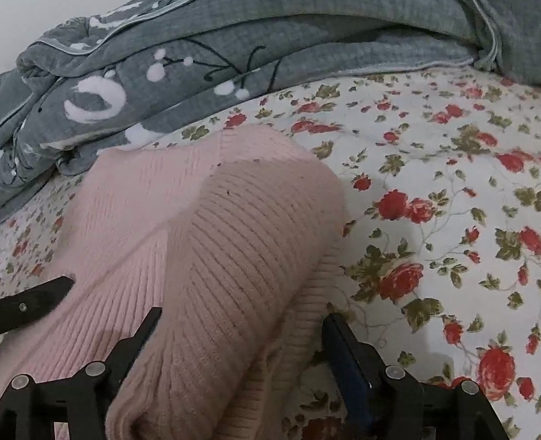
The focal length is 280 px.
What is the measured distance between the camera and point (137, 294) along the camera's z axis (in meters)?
0.121

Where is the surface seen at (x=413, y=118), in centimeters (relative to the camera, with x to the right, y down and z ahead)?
(11.4, -8.1, 18.8)

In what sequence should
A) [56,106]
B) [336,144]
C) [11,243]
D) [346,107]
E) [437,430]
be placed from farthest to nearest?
[11,243]
[56,106]
[346,107]
[336,144]
[437,430]

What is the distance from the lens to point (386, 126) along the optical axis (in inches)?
7.47

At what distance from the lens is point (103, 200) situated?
0.192 metres

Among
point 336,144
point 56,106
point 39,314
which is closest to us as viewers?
point 39,314

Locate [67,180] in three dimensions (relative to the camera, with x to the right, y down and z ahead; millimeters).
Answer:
(-323, -72, 356)

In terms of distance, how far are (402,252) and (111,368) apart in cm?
12.7

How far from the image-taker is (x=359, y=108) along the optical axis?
21.3cm

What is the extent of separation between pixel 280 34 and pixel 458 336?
0.281 m

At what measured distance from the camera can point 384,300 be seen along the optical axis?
109 millimetres

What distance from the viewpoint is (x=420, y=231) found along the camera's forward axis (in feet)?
0.408

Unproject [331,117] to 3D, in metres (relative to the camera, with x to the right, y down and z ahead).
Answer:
(0.051, -0.085, 0.215)

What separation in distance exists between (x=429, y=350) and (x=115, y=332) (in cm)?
13.8

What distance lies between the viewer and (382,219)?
0.453 feet

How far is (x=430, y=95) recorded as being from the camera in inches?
7.97

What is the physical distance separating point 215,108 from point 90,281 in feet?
0.709

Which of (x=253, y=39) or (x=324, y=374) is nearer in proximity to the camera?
(x=324, y=374)

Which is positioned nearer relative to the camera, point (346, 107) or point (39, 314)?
point (39, 314)

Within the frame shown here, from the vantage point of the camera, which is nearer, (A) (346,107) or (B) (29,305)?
(B) (29,305)

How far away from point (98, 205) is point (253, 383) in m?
0.185

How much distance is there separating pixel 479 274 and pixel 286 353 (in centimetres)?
9.4

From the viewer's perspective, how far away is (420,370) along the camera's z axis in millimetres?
83
